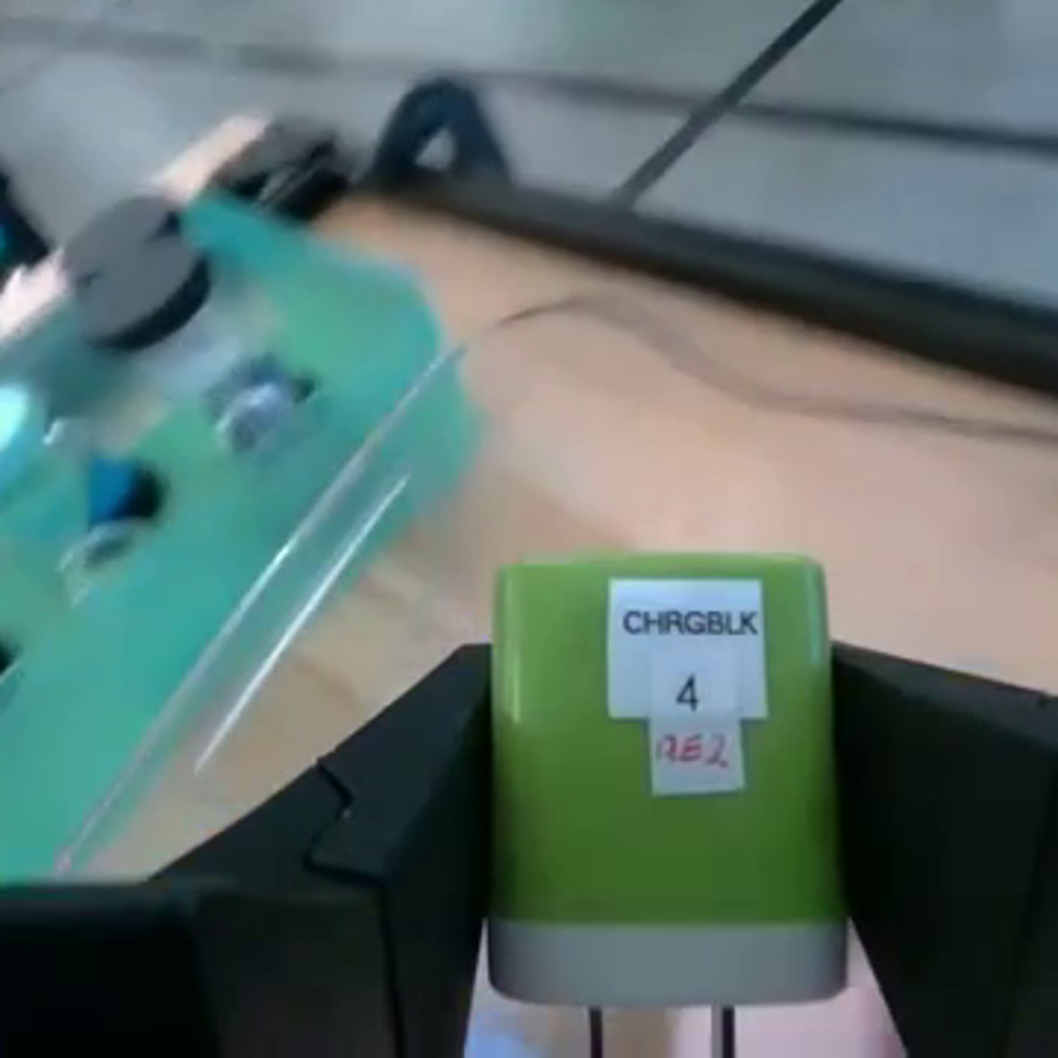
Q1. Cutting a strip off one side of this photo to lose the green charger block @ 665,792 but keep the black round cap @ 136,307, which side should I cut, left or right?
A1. Right

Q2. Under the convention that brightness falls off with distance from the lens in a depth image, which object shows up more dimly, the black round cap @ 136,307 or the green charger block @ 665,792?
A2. The black round cap

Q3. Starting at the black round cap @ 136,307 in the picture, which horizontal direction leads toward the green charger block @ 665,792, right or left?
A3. Right

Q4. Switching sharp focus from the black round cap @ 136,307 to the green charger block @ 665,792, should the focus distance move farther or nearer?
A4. Nearer

